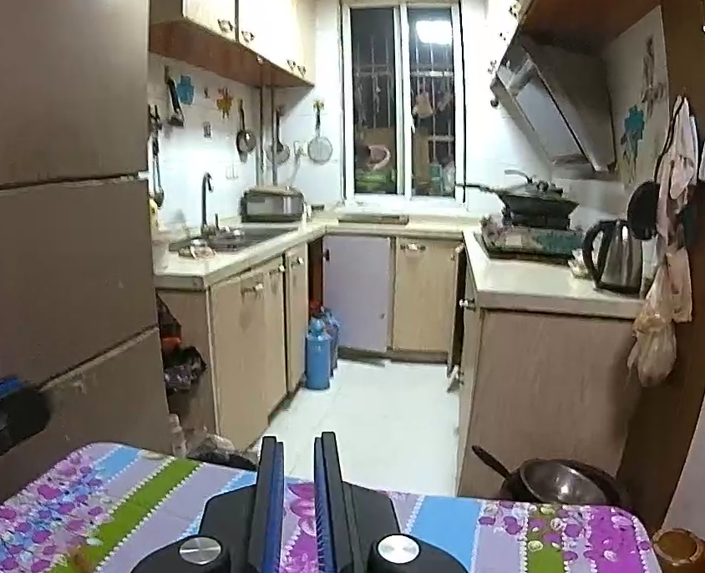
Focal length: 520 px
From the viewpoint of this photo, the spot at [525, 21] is 1.54 meters away.
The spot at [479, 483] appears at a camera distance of 1.48 meters.
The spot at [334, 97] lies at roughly 3.12 meters from the camera.
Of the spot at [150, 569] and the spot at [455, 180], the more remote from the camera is the spot at [455, 180].
